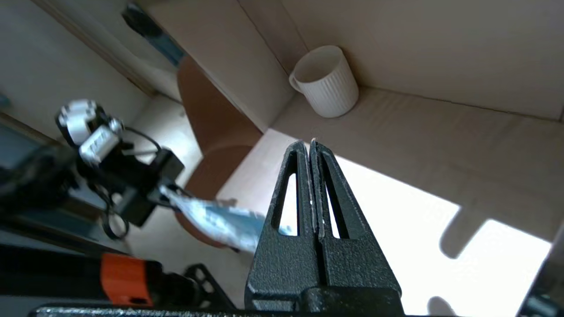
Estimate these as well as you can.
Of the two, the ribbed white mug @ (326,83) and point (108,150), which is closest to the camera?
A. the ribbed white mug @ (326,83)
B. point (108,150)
B.
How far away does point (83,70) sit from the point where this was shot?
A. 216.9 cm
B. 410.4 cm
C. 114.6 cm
A.
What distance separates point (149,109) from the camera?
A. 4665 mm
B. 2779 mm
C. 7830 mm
B.
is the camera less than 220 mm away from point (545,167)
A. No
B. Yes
A.
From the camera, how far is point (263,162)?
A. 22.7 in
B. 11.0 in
A.
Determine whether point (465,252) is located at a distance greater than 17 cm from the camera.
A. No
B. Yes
B.
